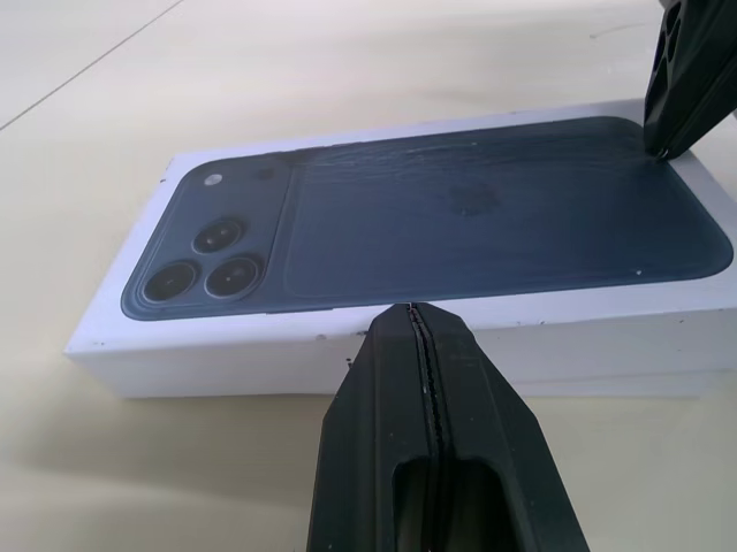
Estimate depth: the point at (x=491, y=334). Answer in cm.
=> It's roughly 10 centimeters from the lens.
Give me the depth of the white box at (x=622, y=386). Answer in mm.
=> Looks like 112 millimeters.
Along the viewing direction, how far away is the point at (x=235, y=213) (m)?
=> I'd say 0.14 meters.
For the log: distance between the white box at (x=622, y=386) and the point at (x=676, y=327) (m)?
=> Straight line: 0.02 meters.
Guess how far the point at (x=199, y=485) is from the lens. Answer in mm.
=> Somewhere near 110 millimeters.
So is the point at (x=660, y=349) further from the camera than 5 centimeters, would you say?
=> Yes
